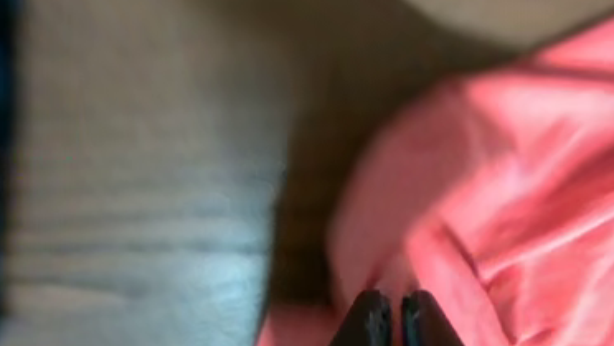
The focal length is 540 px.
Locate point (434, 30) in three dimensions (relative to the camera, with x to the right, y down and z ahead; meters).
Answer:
(0.052, -0.058, 0.210)

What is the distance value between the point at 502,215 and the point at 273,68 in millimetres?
113

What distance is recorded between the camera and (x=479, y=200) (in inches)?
8.38

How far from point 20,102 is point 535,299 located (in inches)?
8.70

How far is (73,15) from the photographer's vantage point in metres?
0.205

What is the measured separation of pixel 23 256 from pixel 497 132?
0.191 metres

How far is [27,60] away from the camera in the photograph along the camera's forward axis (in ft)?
0.681

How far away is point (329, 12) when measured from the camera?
0.680ft

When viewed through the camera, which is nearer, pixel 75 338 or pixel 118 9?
pixel 118 9

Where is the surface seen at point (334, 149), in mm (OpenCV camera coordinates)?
(12, -10, 221)

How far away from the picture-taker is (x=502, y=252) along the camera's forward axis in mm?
223

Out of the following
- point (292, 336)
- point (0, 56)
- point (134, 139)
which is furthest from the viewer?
point (292, 336)

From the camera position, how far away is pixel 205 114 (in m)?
0.215

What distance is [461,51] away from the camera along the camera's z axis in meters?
0.213

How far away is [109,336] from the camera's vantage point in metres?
0.236

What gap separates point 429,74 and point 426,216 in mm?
58

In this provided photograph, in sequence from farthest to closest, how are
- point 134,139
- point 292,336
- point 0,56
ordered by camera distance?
point 292,336 → point 134,139 → point 0,56

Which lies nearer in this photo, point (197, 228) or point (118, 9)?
point (118, 9)

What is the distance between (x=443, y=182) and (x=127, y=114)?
123mm

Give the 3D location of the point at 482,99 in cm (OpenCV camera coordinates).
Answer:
(7.1, -3.0, 20.9)

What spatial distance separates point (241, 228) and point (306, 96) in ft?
0.195

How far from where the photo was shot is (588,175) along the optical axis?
0.725 feet
